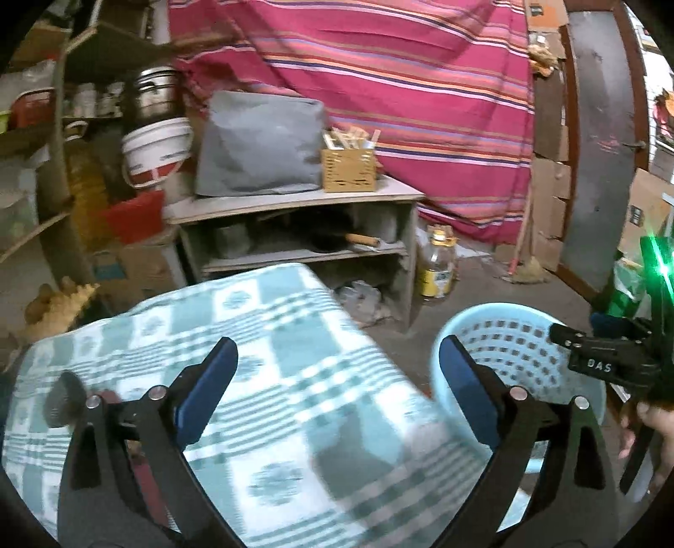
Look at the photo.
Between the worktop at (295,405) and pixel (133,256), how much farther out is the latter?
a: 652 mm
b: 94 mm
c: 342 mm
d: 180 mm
c: 342 mm
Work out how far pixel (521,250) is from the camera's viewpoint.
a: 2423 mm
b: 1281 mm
b: 1281 mm
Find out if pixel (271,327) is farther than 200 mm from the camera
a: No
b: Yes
b: Yes
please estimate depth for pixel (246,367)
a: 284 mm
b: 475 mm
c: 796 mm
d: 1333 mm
a: 284 mm
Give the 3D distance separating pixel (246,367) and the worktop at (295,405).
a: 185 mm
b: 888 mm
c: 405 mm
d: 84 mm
d: 84 mm
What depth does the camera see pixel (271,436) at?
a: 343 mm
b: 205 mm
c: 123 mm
b: 205 mm
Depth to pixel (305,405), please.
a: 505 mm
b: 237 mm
b: 237 mm
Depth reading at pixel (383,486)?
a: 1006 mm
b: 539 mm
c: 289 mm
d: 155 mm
d: 155 mm
